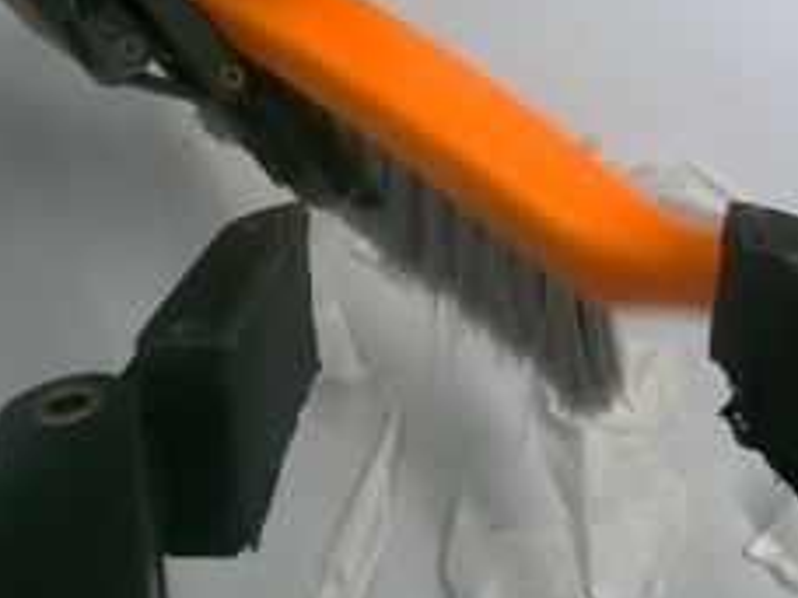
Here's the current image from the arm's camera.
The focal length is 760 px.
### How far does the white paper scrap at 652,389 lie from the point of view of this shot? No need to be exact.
26 cm

